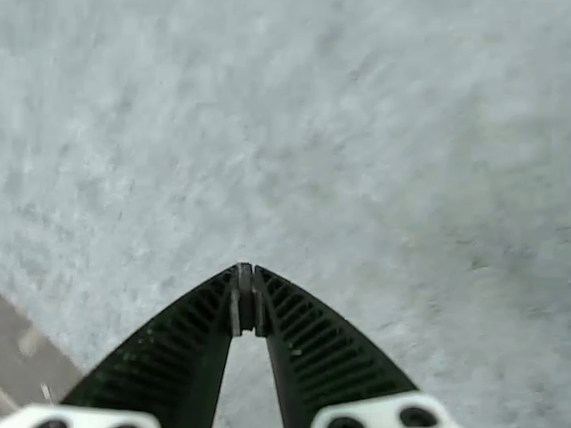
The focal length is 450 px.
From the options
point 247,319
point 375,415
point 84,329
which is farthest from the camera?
point 84,329

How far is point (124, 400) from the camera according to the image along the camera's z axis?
8.1 cm

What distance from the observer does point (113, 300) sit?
0.272m

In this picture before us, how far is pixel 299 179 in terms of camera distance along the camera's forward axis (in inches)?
9.82

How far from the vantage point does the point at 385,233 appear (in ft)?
0.820

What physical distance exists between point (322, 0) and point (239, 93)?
0.207ft

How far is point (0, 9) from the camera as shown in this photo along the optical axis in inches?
9.82

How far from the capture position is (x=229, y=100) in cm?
24.6

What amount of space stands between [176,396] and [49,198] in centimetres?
22.1

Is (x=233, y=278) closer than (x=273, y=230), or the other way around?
(x=233, y=278)

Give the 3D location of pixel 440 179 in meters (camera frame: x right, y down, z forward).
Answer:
(0.082, -0.018, 0.242)

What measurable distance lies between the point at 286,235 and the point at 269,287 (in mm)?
132

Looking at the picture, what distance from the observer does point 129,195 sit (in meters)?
0.260

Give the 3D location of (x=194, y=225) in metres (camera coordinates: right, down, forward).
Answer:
(-0.052, 0.007, 0.260)

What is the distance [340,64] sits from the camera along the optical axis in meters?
0.237

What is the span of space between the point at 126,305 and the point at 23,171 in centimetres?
9.9

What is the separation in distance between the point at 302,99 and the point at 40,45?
151mm

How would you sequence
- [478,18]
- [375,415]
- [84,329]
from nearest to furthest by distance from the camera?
[375,415]
[478,18]
[84,329]

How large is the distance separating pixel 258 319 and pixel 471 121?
6.73 inches

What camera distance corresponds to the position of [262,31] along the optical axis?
0.237 metres

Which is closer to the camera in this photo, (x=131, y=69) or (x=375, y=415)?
(x=375, y=415)

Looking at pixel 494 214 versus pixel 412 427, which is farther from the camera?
pixel 494 214

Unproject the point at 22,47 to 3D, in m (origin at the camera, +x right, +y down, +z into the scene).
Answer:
(-0.149, -0.095, 0.251)
